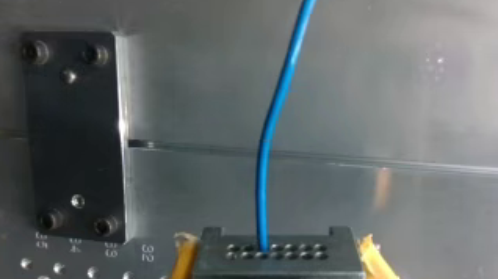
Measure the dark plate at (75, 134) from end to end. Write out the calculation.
Real span ≈ 9.7 cm
Opposite edges: (67, 32), (81, 237)
Span in the image = √((81 − 67)² + (237 − 32)²) = 205 px
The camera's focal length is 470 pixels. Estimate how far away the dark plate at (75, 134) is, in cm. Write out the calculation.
Distance = focal length × real span ÷ span in the image = 470 × 9.7 ÷ 205 = 22.2 cm
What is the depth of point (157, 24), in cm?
20.8
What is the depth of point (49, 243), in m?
0.25
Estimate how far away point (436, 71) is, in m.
0.19
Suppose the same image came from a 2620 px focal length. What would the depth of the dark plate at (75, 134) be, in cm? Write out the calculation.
Distance = focal length × real span ÷ span in the image = 2620 × 9.7 ÷ 205 = 124.0 cm
